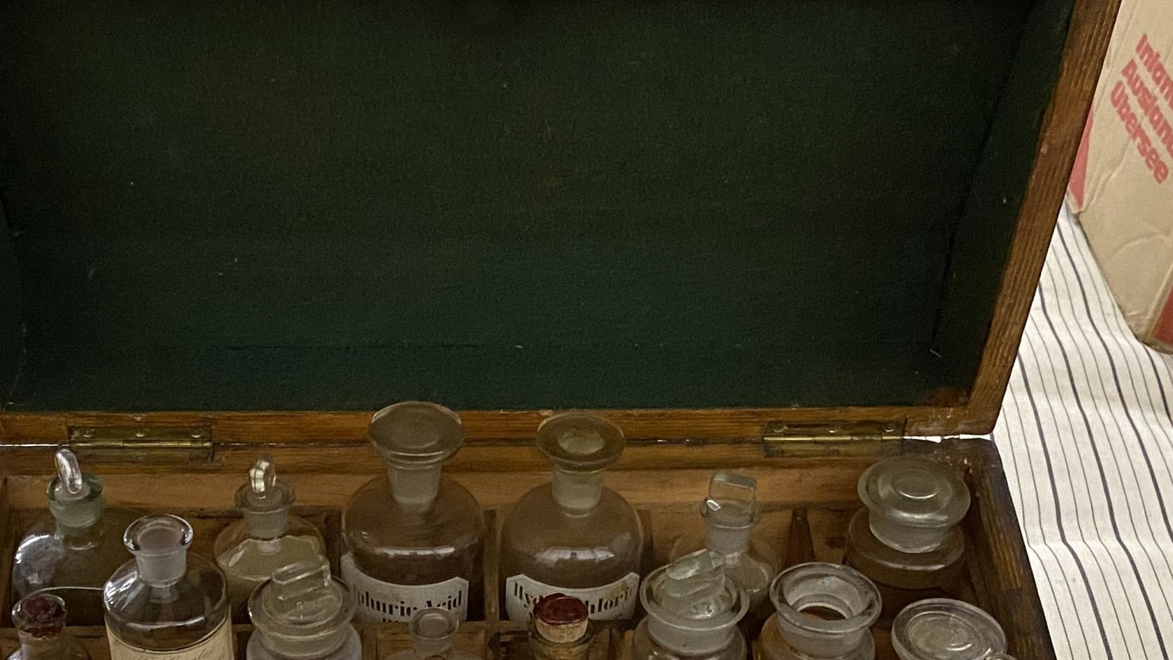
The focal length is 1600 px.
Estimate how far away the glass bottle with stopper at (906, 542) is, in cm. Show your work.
Edge pixels: (896, 454), (896, 610)
Actual size ≈ 9.6 cm
Apparent size = 610 − 454 = 156 px
Distance from the camera = focal length × actual size ÷ apparent size = 1600 × 9.6 ÷ 156 = 98.5 cm
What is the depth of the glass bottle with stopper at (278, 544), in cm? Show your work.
Edge pixels: (258, 456), (327, 557)
Actual size ≈ 7.3 cm
Apparent size = √((327 − 258)² + (557 − 456)²) = 122 px
Distance from the camera = focal length × actual size ÷ apparent size = 1600 × 7.3 ÷ 122 = 95.7 cm
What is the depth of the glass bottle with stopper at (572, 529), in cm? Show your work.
Edge pixels: (595, 412), (595, 621)
Actual size ≈ 12.8 cm
Apparent size = 621 − 412 = 209 px
Distance from the camera = focal length × actual size ÷ apparent size = 1600 × 12.8 ÷ 209 = 98.0 cm
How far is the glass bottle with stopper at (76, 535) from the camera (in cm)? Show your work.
Edge pixels: (76, 455), (18, 599)
Actual size ≈ 9.6 cm
Apparent size = √((76 − 18)² + (599 − 455)²) = 155 px
Distance from the camera = focal length × actual size ÷ apparent size = 1600 × 9.6 ÷ 155 = 99.1 cm
